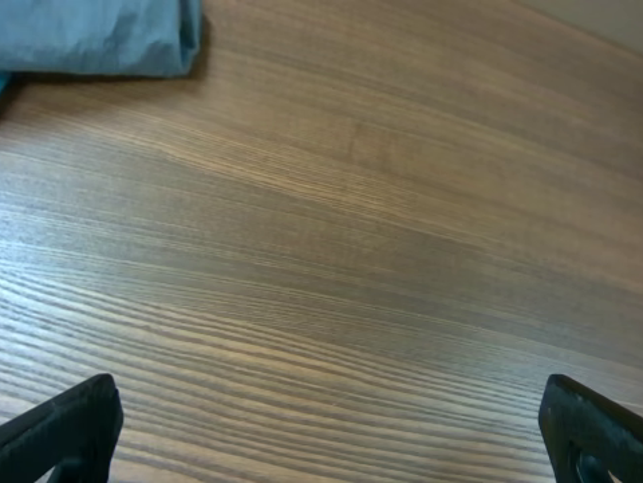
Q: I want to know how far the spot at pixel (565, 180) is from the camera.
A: 481 mm.
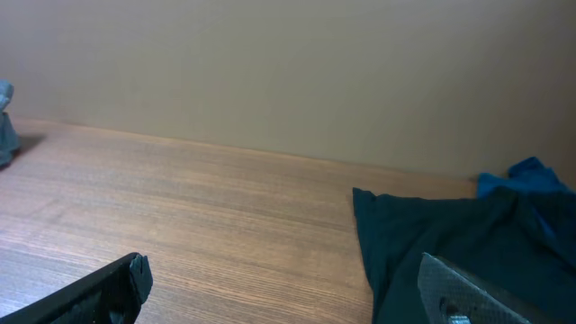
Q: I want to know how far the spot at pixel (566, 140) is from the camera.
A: 523 mm.
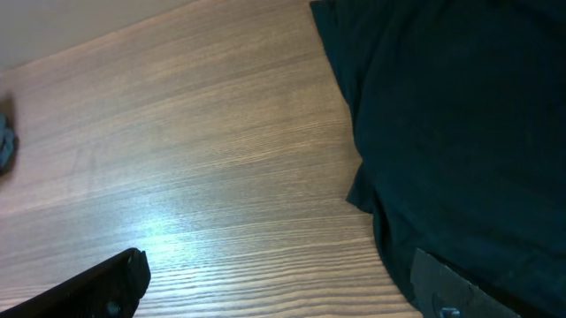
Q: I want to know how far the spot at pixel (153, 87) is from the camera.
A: 504 mm.
